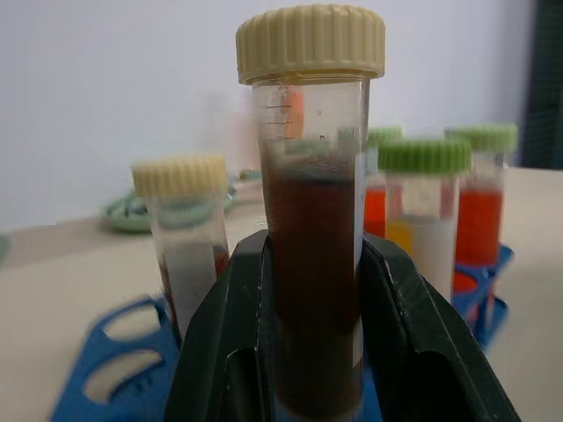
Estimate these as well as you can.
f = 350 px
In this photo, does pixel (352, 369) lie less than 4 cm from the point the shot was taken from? no
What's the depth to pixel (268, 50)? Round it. 7 cm
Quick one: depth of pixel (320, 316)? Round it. 8 cm
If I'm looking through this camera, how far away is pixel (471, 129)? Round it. 19 cm
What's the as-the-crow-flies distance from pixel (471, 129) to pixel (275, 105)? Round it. 15 cm
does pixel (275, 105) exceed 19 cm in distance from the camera no
